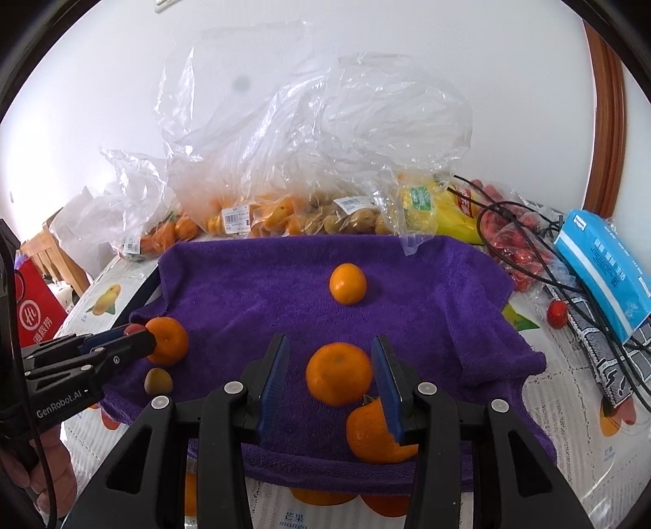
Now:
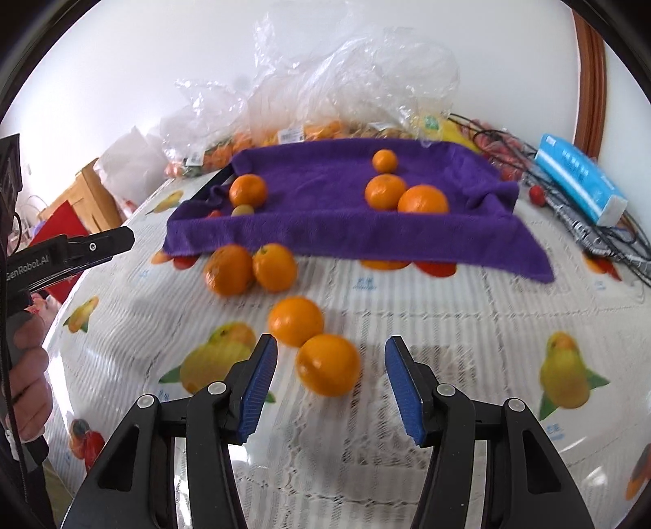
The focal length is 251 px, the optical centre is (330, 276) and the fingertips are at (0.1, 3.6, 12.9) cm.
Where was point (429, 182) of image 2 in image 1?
[410, 318]
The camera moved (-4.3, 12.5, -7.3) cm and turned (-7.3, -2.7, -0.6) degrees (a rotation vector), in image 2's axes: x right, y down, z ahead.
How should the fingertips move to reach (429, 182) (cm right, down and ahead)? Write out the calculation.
Match in image 1: (410, 318)
Lens distortion: too large to triangulate
Estimated depth ≈ 27.3 cm
Right of the camera ≈ 12.1 cm
Down from the camera ≈ -11.6 cm
From the fingertips = (right, down, depth) − fingertips = (12.1, -11.6, 27.3) − (0.1, 3.6, 12.9) = (12.0, -15.2, 14.4) cm
Between the fingers? no
